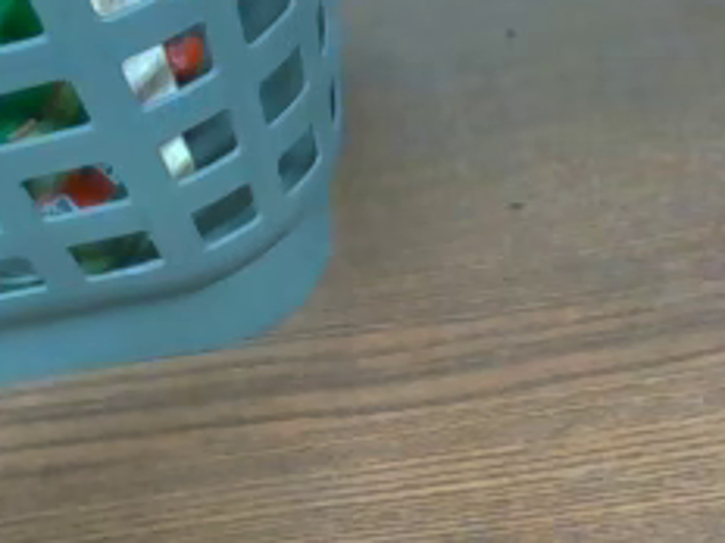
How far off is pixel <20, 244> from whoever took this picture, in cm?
about 25.7 cm

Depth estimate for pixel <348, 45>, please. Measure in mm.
about 392 mm

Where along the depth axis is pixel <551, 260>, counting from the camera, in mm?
about 292 mm

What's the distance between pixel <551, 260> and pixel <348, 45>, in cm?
about 14.2 cm

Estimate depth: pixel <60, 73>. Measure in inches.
about 8.5 in

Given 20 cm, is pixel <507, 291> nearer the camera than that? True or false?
false

